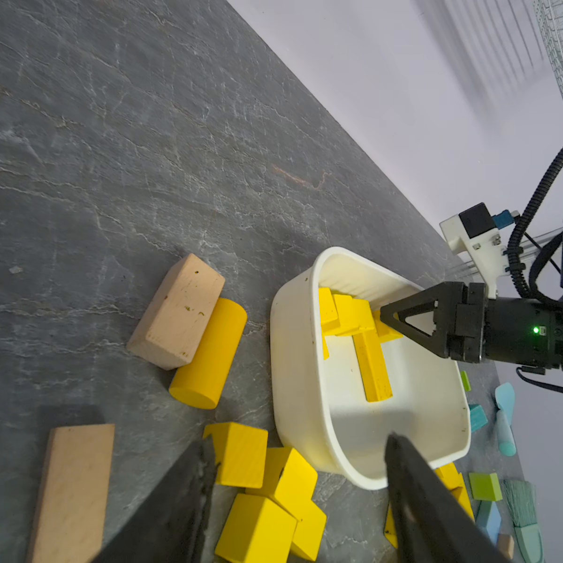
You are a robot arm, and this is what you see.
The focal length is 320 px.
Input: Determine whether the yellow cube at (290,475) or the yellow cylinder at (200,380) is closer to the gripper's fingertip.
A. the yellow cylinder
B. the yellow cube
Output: A
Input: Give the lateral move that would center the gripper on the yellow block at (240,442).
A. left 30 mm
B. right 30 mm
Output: A
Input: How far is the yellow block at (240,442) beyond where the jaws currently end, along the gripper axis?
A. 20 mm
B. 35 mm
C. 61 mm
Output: C
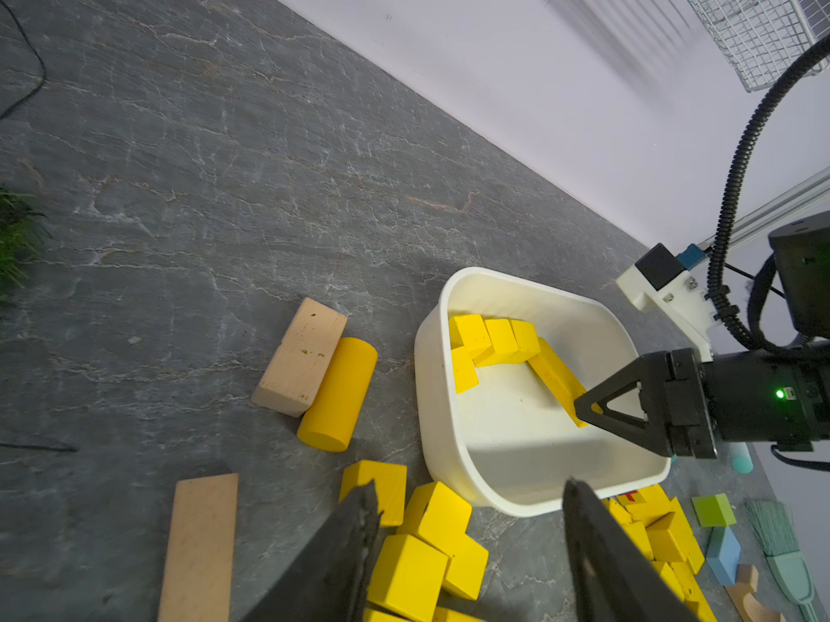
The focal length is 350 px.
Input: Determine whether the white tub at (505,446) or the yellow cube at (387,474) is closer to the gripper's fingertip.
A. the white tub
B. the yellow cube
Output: B
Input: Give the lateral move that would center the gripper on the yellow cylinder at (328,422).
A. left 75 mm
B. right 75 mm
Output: A
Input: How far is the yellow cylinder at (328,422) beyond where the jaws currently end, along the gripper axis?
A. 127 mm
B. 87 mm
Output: B
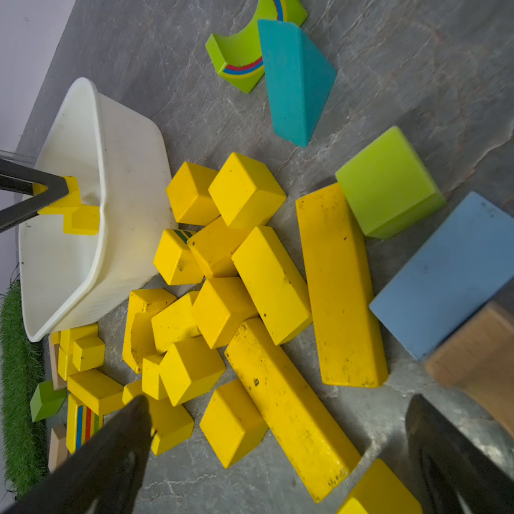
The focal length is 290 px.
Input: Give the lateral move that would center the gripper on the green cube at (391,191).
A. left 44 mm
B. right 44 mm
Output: B
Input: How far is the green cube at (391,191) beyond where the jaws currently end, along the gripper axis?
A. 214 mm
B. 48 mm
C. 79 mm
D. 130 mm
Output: B
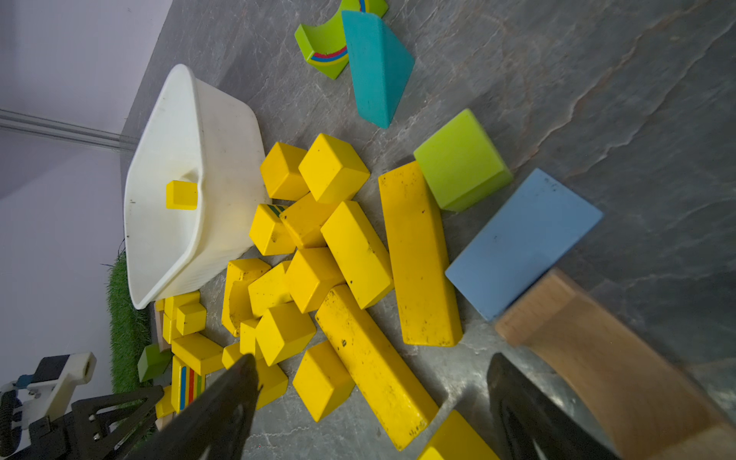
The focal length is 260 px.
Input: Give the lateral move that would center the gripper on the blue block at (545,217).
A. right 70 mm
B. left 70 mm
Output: A
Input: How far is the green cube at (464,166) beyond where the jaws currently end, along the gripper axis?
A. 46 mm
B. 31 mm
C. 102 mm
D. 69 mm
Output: A
